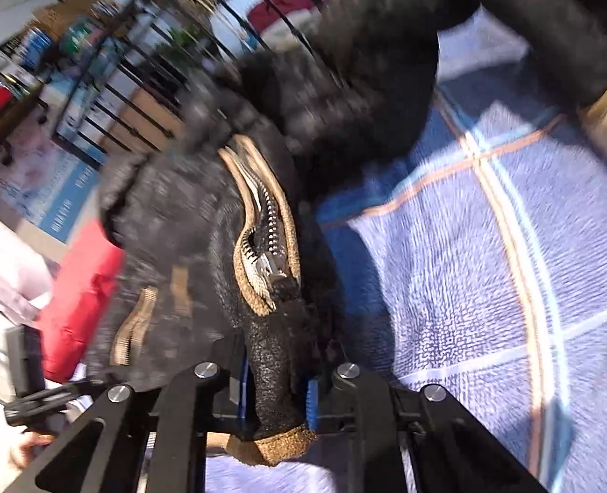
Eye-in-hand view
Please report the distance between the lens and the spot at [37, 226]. 79.1cm
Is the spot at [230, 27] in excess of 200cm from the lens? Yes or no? no
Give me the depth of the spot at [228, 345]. 9.1cm
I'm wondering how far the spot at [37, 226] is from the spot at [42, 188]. 18.6cm
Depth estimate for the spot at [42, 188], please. 83.9cm
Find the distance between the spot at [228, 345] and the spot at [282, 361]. 2.1cm
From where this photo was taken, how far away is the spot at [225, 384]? 7.5cm
